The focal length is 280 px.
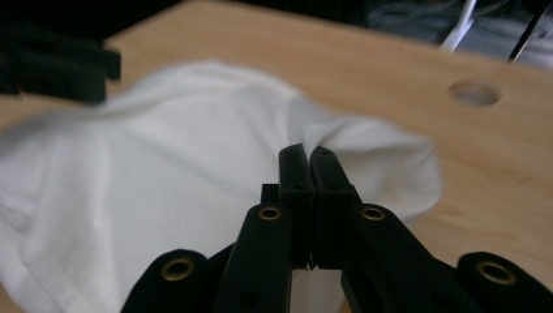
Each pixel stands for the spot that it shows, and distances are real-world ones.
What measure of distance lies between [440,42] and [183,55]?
5.452ft

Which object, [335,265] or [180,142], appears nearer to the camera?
[335,265]

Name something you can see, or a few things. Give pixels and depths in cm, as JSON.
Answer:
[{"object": "cloth", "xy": [163, 162], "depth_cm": 21.6}]

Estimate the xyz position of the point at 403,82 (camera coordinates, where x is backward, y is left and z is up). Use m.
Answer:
(-0.341, -0.154, 0.089)

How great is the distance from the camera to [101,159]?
0.721ft

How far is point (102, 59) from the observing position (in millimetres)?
195

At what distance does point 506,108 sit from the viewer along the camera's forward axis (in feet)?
0.967

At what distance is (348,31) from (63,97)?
400 millimetres

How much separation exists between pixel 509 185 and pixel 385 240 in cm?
24.3

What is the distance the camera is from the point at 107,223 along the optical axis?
196 mm

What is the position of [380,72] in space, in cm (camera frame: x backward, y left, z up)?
(-35.9, -13.2, 10.7)

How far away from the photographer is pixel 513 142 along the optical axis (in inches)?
10.35

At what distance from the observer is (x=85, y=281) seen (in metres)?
0.177

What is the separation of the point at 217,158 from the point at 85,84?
0.093 m

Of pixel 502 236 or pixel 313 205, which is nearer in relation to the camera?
pixel 313 205

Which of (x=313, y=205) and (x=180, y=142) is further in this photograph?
(x=180, y=142)

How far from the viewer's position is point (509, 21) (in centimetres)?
168.2

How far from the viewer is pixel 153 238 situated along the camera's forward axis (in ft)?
0.618
